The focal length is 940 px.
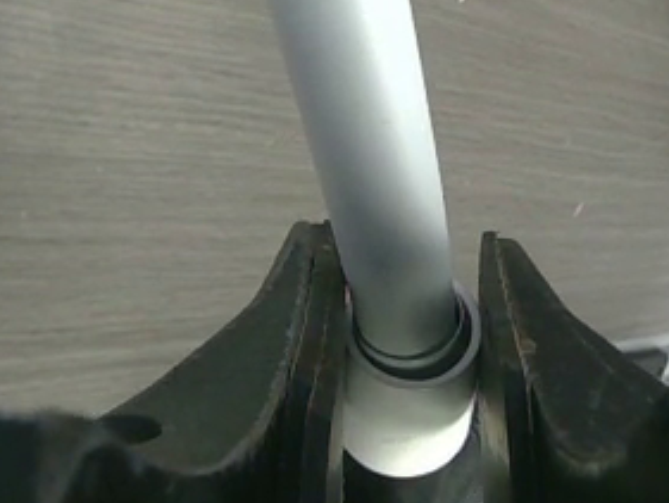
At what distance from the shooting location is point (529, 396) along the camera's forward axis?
0.281ft

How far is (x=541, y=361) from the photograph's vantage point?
0.300 feet

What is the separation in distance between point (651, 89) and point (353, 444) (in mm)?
428

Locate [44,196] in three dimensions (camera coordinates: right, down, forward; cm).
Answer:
(-9.0, -1.8, 30.3)

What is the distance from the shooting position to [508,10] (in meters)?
0.401

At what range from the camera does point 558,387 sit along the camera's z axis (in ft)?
0.278

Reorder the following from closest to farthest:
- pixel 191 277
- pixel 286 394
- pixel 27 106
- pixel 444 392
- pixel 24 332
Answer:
pixel 286 394, pixel 444 392, pixel 27 106, pixel 24 332, pixel 191 277

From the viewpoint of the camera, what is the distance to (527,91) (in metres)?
0.438

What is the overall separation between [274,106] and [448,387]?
0.745 feet

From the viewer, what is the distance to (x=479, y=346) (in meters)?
0.128

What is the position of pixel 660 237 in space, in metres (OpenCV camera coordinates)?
(0.218, -0.009, 0.608)

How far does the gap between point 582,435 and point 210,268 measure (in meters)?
0.300

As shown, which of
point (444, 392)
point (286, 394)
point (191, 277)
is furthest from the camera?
point (191, 277)

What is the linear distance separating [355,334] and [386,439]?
0.018 meters

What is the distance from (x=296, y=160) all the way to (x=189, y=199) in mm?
47

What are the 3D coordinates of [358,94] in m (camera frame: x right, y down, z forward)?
(0.003, -0.017, 0.103)

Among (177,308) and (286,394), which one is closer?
(286,394)

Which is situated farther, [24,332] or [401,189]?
[24,332]

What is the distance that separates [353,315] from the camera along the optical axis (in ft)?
0.430

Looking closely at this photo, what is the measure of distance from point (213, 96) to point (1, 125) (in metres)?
0.072

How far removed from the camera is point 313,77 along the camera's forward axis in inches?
4.05

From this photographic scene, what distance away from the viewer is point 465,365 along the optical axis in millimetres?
131

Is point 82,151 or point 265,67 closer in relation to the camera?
point 82,151
